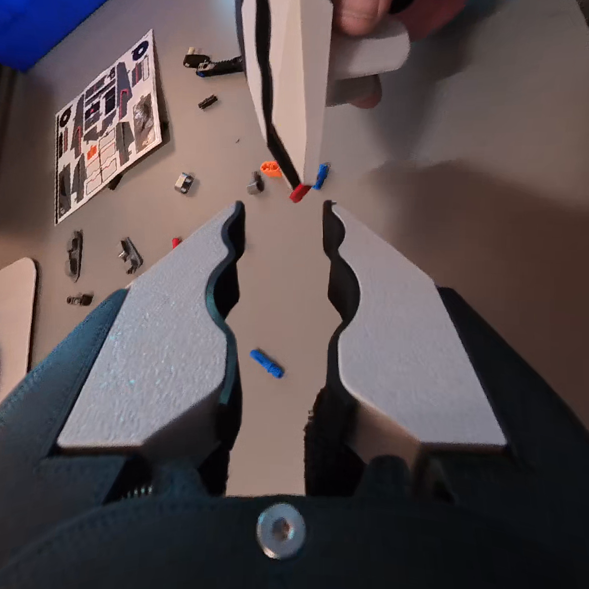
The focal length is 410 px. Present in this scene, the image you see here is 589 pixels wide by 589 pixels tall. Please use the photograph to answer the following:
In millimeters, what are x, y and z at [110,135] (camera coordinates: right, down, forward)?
(-173, -152, 362)

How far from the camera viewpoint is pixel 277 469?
0.231 metres

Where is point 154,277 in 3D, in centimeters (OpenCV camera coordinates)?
(-3.4, -0.5, 9.7)

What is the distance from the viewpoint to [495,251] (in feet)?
0.627

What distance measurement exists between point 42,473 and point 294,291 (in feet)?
0.615

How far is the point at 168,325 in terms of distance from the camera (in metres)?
0.084

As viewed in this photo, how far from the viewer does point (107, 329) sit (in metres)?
0.083

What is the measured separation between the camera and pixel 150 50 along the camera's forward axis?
358 millimetres

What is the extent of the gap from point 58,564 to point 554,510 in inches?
2.46

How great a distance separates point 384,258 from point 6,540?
0.087 metres

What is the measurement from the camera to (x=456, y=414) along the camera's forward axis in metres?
0.070

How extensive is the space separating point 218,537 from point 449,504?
0.032 meters

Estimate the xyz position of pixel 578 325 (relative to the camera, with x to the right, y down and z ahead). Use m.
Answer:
(0.116, 0.011, 0.172)

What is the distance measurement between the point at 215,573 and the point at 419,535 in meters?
0.024

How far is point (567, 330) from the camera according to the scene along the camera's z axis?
0.173 m

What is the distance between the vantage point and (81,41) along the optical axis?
0.442 meters

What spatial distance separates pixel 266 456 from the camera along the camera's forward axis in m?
0.235
